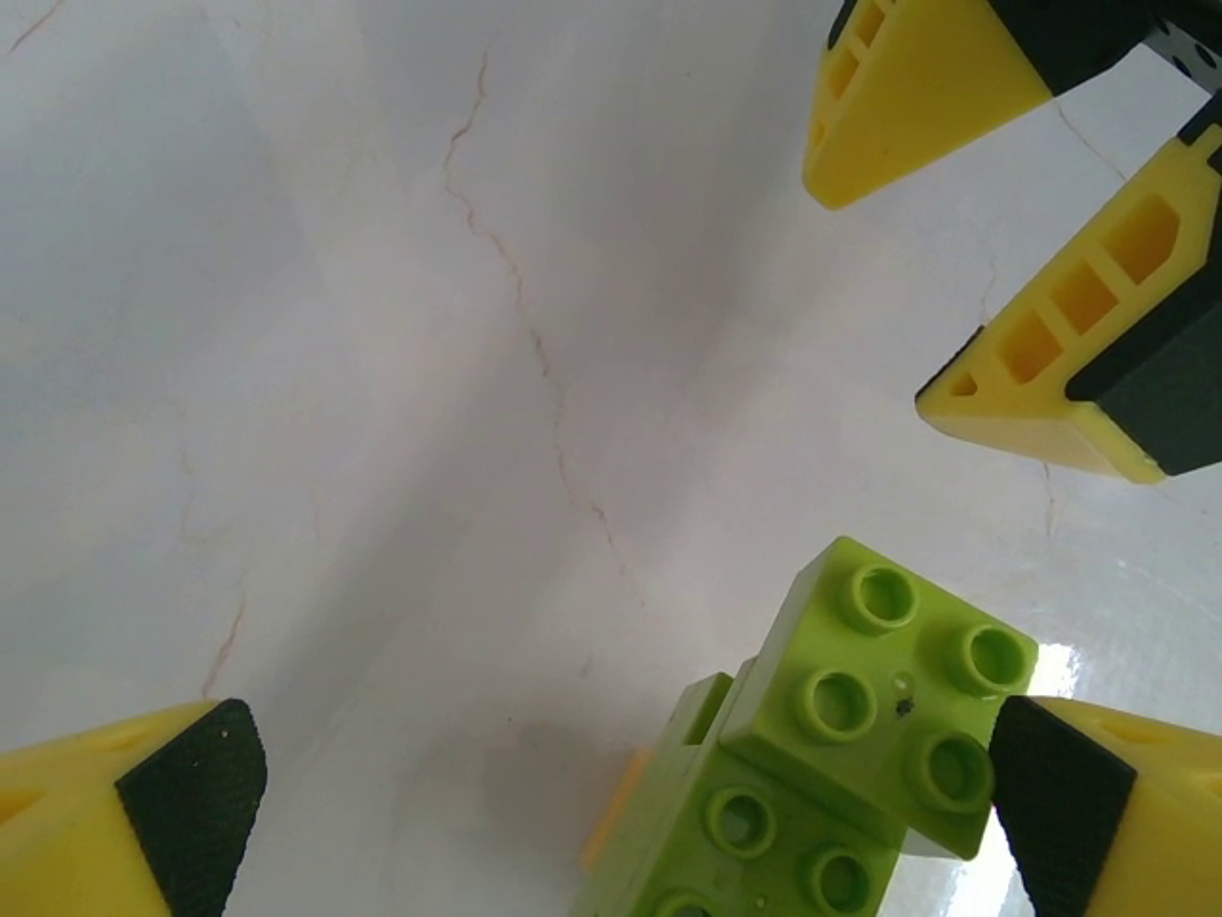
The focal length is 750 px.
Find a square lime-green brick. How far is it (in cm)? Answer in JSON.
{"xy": [881, 679], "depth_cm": 10.6}
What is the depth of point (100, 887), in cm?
6.7
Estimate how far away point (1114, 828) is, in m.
0.072
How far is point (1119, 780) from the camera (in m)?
0.071
